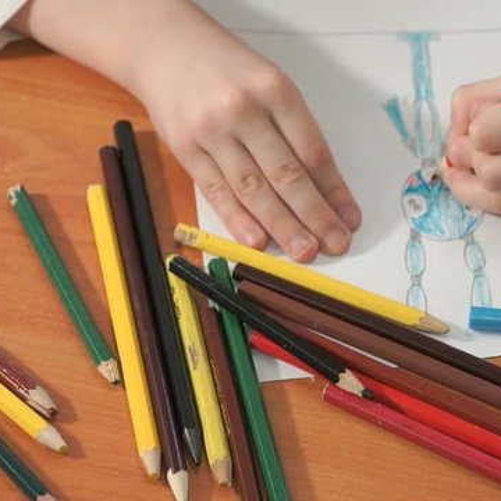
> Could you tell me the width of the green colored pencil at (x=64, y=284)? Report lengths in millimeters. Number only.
7
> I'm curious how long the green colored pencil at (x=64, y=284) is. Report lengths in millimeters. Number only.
83
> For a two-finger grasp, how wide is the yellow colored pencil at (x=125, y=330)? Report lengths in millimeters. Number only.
7
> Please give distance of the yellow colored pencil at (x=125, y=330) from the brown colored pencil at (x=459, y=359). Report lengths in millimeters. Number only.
122
